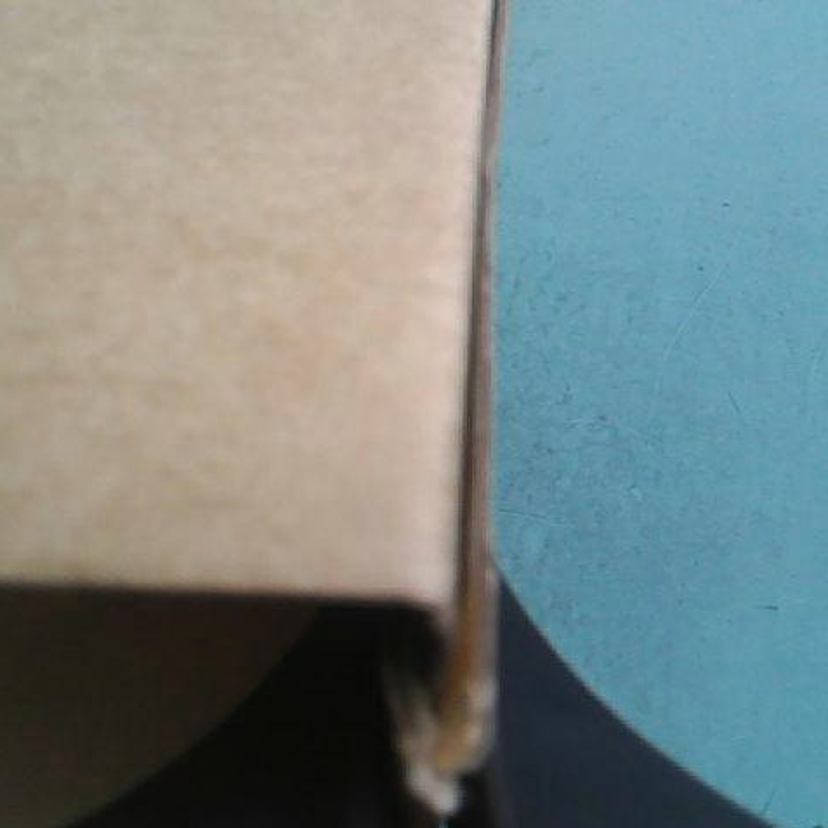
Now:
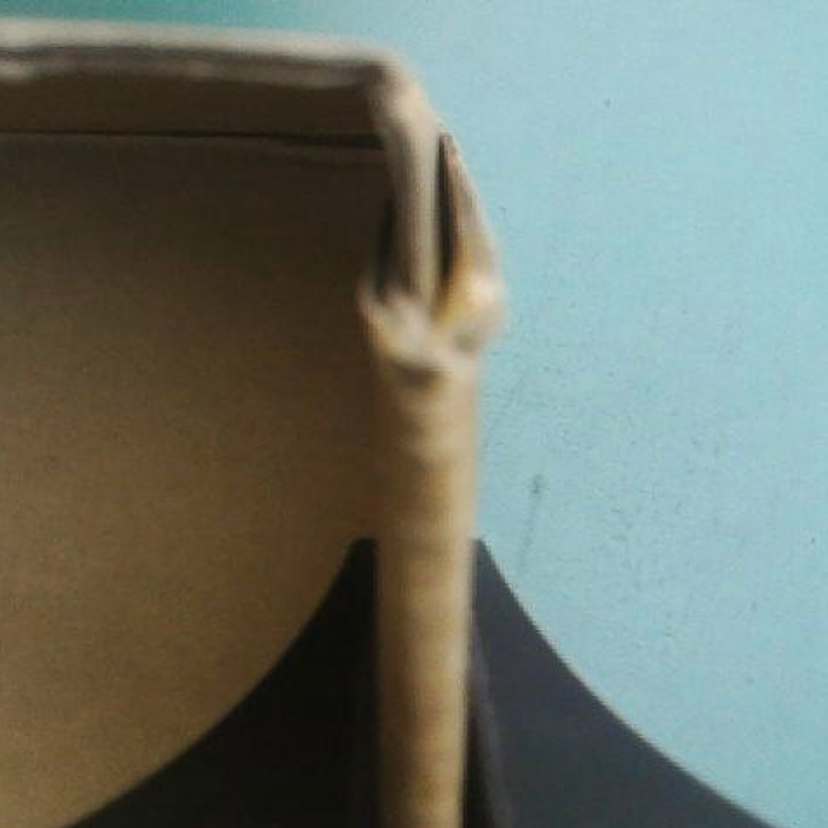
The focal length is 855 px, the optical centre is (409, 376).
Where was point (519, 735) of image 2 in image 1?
on the gripper
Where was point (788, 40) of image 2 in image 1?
out of view
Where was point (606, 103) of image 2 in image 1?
out of view
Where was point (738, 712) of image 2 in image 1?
out of view
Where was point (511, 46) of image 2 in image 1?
out of view
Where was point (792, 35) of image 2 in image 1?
out of view
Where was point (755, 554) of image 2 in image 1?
out of view
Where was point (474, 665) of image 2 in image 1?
on the gripper
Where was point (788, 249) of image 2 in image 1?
out of view
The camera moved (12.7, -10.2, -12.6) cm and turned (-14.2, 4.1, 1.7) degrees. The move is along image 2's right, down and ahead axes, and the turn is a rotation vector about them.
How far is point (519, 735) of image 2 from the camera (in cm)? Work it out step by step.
In image 1: it moves with the camera, so can't triangulate
Estimated depth: about 7.3 cm
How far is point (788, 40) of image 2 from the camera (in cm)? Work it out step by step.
In image 1: out of view, so can't triangulate
Estimated depth: about 48.5 cm
